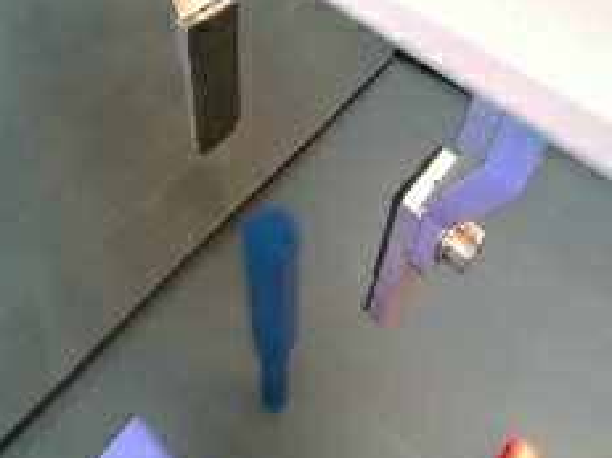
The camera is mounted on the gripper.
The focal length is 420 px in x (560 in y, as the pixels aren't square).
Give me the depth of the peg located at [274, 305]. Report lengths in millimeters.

Maybe 170mm.

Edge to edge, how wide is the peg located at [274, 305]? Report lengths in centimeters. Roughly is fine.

2cm, roughly.

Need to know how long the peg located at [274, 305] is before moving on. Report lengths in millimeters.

Roughly 98mm.

